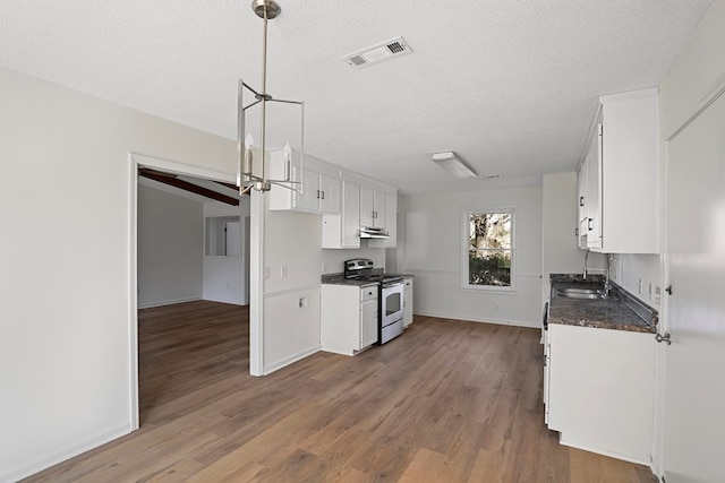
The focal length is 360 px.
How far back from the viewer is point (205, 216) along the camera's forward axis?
366 inches

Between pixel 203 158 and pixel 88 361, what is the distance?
5.92ft

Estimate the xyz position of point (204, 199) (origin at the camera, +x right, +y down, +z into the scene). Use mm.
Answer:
(-3963, -1051, 9133)

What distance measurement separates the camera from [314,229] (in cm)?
471

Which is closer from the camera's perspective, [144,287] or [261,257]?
[261,257]

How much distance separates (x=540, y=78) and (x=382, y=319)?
12.0 feet

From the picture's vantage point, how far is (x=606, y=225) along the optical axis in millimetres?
2389

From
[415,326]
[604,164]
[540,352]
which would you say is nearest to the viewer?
[604,164]

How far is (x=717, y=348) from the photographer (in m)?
1.49

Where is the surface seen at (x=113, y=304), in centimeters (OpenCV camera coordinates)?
(-180, 46, 263)

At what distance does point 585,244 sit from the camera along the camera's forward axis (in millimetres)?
3734

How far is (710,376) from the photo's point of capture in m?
1.55

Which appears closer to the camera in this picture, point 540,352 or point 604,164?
point 604,164

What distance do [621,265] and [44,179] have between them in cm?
483

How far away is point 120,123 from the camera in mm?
2660

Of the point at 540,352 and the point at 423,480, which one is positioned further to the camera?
the point at 540,352

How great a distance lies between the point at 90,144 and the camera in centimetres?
250

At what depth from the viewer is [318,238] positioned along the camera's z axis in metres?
4.81

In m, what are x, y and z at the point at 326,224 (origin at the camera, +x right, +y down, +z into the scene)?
(-0.47, -0.23, 4.83)

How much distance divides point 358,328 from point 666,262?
3.25 metres

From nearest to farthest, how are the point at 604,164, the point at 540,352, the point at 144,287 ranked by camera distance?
the point at 604,164
the point at 540,352
the point at 144,287

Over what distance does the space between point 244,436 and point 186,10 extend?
8.81ft

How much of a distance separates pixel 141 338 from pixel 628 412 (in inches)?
235
